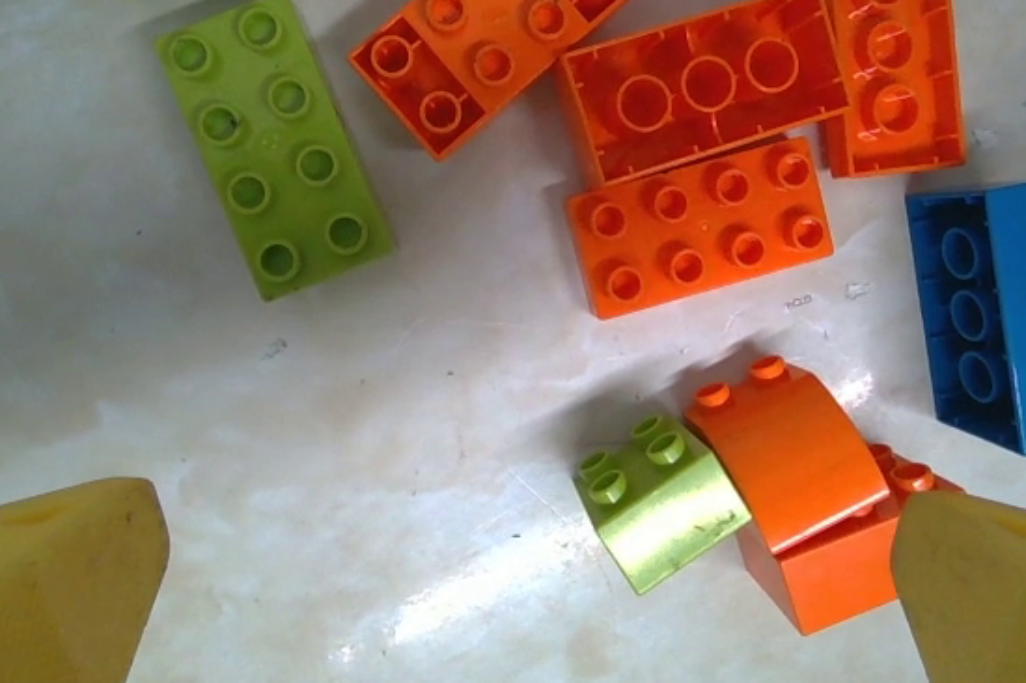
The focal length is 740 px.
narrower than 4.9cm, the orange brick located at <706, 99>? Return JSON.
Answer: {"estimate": true}
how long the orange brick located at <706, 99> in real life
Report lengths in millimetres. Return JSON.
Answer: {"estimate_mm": 64}
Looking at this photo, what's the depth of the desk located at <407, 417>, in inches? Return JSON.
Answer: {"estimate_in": 7.4}
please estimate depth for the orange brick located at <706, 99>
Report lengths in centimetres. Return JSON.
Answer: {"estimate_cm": 17.3}
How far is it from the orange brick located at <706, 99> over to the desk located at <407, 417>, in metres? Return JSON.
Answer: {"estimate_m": 0.108}
